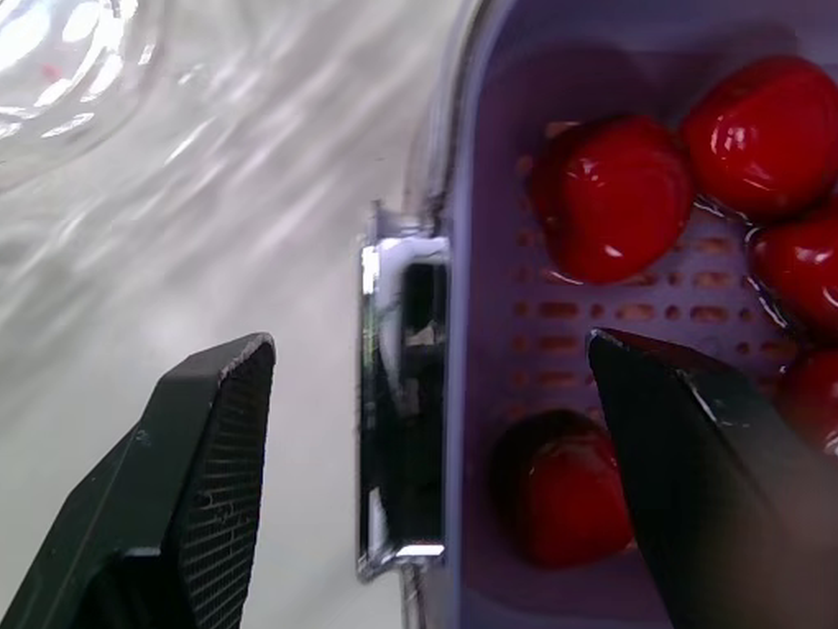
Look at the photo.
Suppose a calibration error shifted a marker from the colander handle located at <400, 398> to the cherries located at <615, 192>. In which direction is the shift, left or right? Right.
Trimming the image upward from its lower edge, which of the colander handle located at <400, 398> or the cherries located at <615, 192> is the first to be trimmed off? The colander handle.
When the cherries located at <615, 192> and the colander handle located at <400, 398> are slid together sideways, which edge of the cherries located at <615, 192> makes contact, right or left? Left.
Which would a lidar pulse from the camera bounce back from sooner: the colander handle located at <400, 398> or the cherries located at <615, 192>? The colander handle.
